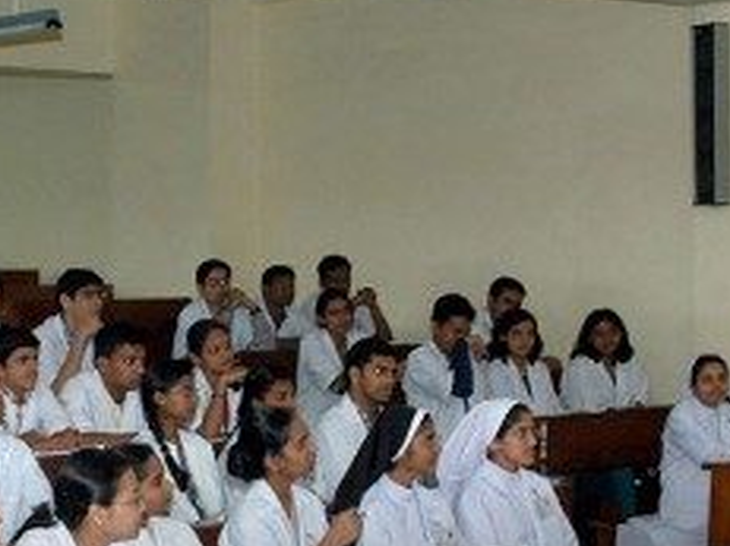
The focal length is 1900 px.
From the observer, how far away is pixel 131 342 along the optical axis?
7.21 metres

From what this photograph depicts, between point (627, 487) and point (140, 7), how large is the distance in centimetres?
493

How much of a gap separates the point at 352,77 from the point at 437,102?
0.67m

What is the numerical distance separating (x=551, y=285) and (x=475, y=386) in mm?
1165

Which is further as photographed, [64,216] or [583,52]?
[64,216]

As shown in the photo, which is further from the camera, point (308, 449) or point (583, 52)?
point (583, 52)

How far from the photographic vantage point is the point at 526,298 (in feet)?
34.8

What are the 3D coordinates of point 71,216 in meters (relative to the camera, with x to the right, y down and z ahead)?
(-2.00, -0.40, 12.94)

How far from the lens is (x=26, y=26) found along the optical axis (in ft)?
30.0

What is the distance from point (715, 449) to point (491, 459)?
99.5 inches

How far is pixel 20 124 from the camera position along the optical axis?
13.4m

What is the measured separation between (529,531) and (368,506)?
1.71 ft

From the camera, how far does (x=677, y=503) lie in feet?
25.4

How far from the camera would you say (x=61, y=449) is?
7.03 metres

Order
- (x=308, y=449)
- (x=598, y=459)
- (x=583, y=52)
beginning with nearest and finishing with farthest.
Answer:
(x=308, y=449)
(x=598, y=459)
(x=583, y=52)

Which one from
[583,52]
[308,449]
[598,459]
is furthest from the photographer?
[583,52]

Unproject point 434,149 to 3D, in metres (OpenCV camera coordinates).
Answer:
(0.38, -0.70, 11.14)

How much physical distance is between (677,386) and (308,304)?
2.57 m

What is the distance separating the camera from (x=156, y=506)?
456 centimetres

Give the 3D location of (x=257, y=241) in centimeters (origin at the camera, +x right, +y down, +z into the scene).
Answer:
(-68, -20, 1208)

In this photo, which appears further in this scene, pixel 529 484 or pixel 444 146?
pixel 444 146

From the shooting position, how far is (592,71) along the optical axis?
10325 millimetres

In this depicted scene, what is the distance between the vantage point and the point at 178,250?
477 inches
